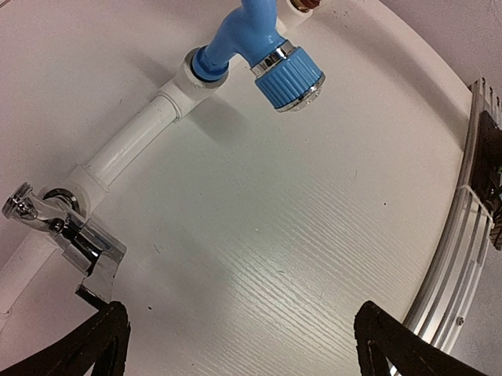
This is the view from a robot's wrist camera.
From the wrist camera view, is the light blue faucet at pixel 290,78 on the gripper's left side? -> Nope
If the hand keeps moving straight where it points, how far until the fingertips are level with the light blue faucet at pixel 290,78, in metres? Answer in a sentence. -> The approach depth from the fingertips to the light blue faucet at pixel 290,78 is about 0.095 m.
